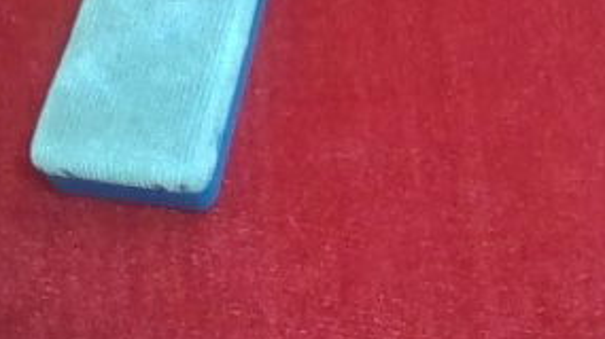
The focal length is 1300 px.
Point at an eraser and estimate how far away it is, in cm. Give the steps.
Pixel: (156, 39)
Endpoints: (78, 16), (251, 59)
Apparent size = sqrt((251 - 78)**2 + (59 - 16)**2) = 178 px
Physical size ~ 5.6 cm
Distance from the camera = focal length * physical size / apparent size = 1300 * 5.6 / 178 = 40.9 cm
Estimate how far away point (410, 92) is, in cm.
41.3
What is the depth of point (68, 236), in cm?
39.3
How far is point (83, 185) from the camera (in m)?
0.386
